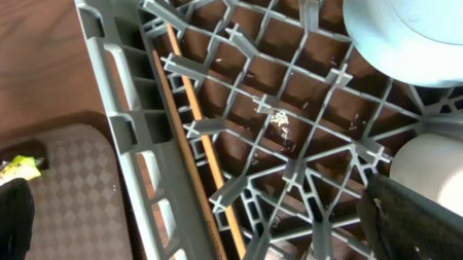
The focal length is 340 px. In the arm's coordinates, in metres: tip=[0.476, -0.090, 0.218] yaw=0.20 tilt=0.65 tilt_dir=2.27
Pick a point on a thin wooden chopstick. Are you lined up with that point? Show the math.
Thin wooden chopstick: pixel (237, 233)
Spot straight below the gripper: (274, 153)
Offset right in the image: about -0.033 m
Offset up in the image: about -0.069 m
Image right, in the arm's axes = (cos(yaw), sin(yaw)) = (cos(0.20), sin(0.20)) = (0.980, 0.199)
Image up, in the arm's axes = (-sin(yaw), cos(yaw)) = (-0.199, 0.980)
Move = offset right * image right + offset up * image up = -0.033 * (0.980, 0.199) + (-0.069) * (-0.199, 0.980) = (-0.019, -0.074) m
Goal = tip + move = (0.476, -0.090) + (-0.019, -0.074) = (0.457, -0.164) m
Distance to move = sqrt((-0.019)^2 + (-0.074)^2) = 0.076 m
Lined up (within 0.02 m)? 0.076 >= 0.02, so no
